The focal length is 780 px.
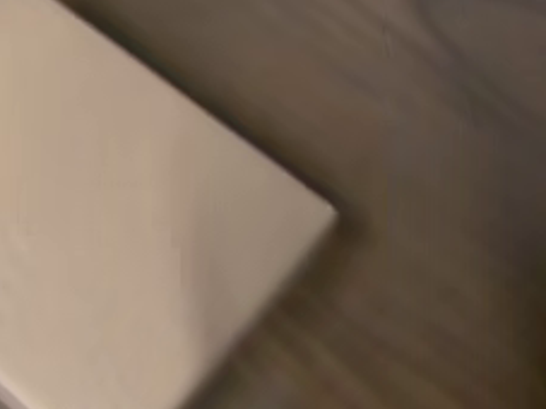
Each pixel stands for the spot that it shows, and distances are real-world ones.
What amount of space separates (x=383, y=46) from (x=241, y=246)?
8.54 inches

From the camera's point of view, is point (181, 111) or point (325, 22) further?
point (325, 22)

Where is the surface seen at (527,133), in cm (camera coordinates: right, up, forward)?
(13.3, 3.7, 47.6)

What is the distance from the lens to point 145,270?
290mm

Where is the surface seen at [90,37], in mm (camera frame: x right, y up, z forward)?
(-76, 71, 326)

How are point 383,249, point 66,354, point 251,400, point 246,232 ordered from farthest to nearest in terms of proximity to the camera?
1. point 383,249
2. point 251,400
3. point 246,232
4. point 66,354

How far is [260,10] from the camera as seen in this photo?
0.472 meters

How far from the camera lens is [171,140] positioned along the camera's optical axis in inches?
12.35

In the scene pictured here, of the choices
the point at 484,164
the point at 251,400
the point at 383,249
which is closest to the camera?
the point at 251,400

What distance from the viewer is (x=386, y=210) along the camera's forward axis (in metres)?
0.440

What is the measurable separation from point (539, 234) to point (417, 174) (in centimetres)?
6.8

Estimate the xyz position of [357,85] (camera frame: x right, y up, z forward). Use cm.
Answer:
(4.3, 6.6, 46.6)

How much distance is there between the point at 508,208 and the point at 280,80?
13.7cm

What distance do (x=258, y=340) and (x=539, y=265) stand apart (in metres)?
0.152

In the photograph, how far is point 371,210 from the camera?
0.438 m

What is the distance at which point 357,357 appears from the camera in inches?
15.96

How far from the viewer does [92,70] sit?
0.318m

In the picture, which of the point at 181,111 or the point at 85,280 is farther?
the point at 181,111

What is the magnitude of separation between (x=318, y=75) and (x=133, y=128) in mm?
175

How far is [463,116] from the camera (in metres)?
0.472

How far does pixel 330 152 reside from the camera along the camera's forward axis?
1.464 feet

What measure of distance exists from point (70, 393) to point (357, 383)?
0.572 ft

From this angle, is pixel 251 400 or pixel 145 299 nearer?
pixel 145 299
